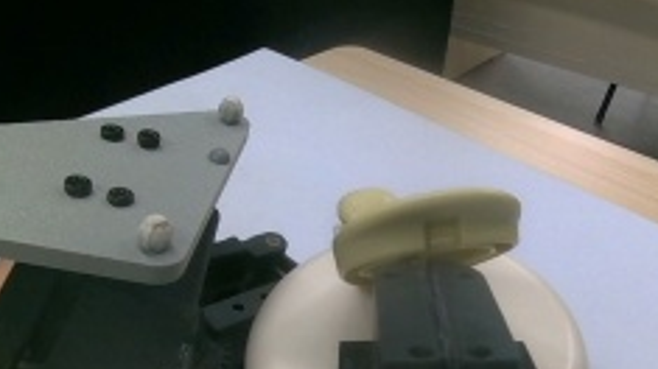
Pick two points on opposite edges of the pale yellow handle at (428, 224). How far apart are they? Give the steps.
Actual span ≈ 3.4 cm
Edges: (333, 244), (520, 206)
Span in pixels = √((520 − 333)² + (244 − 206)²) = 191 px
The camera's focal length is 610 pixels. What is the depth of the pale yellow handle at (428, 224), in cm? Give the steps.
Depth = focal length × actual span / span in pixels = 610 × 3.4 / 191 = 10.9 cm
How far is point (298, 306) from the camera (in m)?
0.142
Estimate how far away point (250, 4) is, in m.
0.964
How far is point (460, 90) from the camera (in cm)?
53.0
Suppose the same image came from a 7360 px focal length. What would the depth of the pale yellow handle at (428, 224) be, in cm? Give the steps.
Depth = focal length × actual span / span in pixels = 7360 × 3.4 / 191 = 131.0 cm
